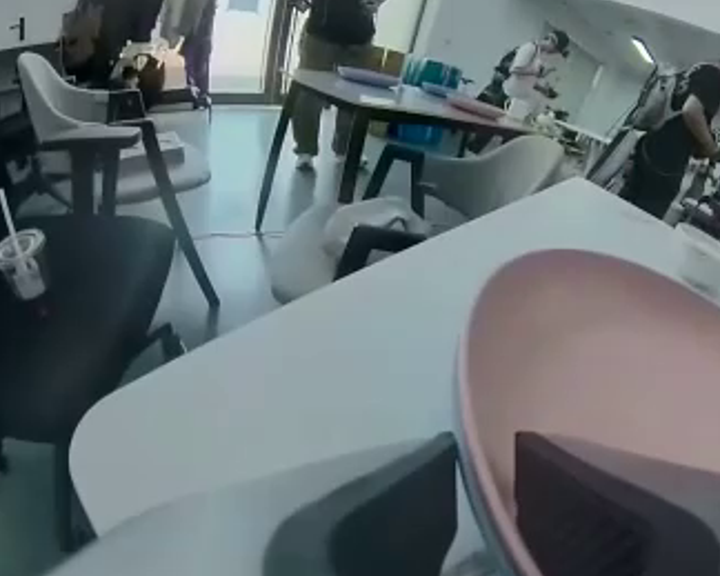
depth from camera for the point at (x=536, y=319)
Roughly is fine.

131 mm.

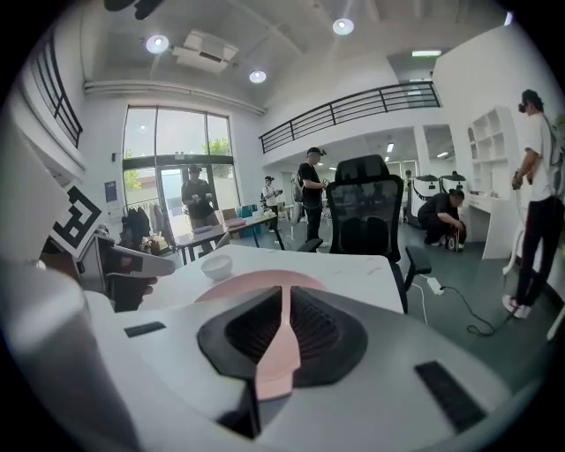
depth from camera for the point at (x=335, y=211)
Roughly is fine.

900 mm.

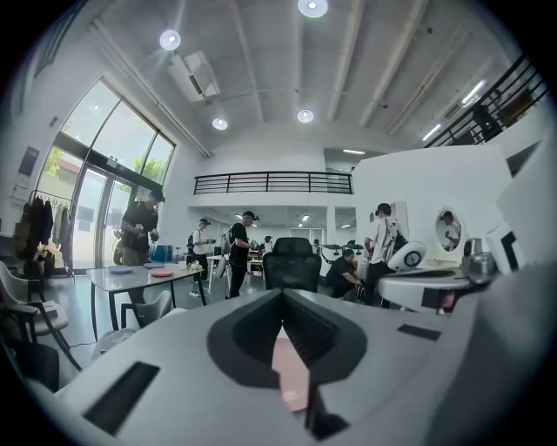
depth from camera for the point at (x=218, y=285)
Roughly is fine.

2776 mm.

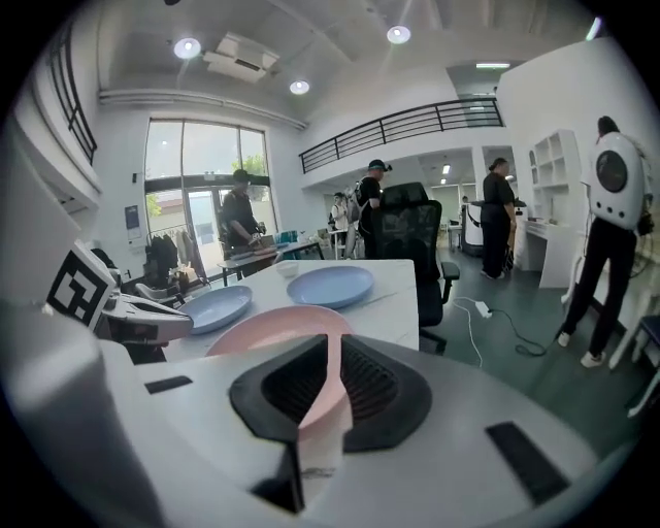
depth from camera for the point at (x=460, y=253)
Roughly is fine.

2734 mm.

